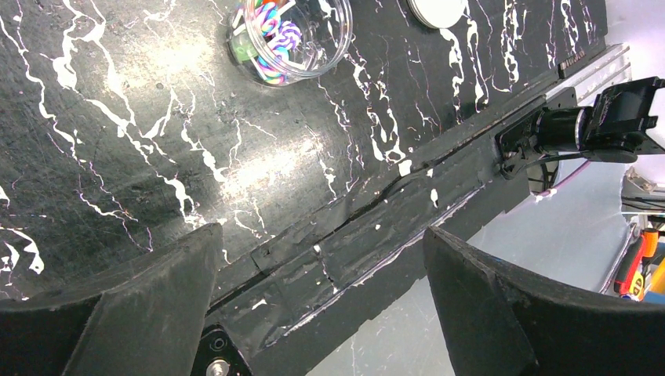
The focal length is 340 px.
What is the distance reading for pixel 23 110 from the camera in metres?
0.22

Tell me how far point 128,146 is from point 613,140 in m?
0.51

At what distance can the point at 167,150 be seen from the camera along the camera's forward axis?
0.873 feet

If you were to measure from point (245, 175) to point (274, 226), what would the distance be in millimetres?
56

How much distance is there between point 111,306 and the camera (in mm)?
73

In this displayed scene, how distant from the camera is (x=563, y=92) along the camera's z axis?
526 mm

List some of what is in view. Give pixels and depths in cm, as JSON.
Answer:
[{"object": "glossy black table", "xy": [267, 168], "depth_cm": 30.8}]

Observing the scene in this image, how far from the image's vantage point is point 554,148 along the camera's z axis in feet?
1.55

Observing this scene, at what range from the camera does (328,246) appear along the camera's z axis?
1.161 ft

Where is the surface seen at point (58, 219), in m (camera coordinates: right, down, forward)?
(-0.190, 0.020, 0.237)

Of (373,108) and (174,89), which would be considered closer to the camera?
(174,89)

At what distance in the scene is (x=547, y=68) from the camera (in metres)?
0.50

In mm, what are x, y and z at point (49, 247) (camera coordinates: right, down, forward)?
(-195, 40, 236)

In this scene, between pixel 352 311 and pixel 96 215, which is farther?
pixel 352 311

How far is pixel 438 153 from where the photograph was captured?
41.7 centimetres

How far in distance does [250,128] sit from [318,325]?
21.2 cm

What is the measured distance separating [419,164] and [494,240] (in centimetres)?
18.6

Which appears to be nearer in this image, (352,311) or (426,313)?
(352,311)
